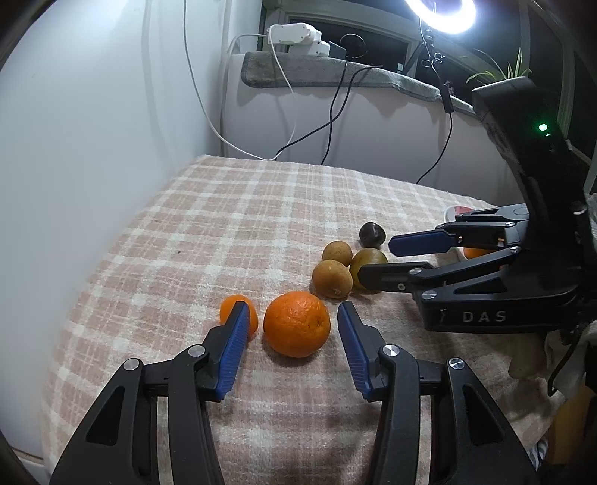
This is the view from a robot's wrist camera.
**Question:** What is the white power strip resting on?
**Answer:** The sill by the window

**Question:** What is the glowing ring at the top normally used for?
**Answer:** It is used to light up the scene.

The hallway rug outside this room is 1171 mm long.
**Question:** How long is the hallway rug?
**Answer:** 1171 mm

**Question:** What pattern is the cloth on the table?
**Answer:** Checked, or plaid

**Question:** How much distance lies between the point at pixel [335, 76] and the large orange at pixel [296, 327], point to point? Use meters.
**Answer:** 0.462

